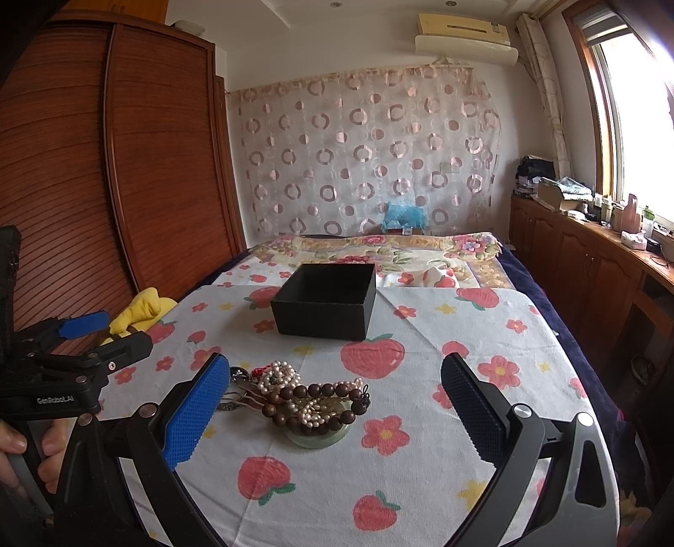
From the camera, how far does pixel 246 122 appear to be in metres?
1.934

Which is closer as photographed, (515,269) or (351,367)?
(351,367)

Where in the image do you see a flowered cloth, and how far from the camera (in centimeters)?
[421, 442], 19.2 centimeters

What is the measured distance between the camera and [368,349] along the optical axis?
0.320 m

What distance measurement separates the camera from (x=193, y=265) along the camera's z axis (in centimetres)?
111.3

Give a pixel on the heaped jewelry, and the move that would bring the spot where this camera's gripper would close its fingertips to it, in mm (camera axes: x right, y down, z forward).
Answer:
[303, 395], offset (-33, 72, 106)

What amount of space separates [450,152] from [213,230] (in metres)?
1.815

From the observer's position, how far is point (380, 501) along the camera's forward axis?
0.147 metres

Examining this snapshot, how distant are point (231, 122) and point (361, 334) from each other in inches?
97.33

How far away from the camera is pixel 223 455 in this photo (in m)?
0.190

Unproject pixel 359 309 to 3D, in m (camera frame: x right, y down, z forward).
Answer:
(0.028, 0.031, 0.311)

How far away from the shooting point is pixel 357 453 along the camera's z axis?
19.2cm

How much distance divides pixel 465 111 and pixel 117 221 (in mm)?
2327

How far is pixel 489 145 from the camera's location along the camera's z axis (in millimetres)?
1615

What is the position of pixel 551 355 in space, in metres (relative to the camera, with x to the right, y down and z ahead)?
(0.281, 0.093, 0.241)

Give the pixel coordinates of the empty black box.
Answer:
[326, 301]

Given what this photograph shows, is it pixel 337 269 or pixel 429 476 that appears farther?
pixel 337 269

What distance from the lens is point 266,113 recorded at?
1.878 m

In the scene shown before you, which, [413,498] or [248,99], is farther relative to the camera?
[248,99]

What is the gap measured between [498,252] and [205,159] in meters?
1.602
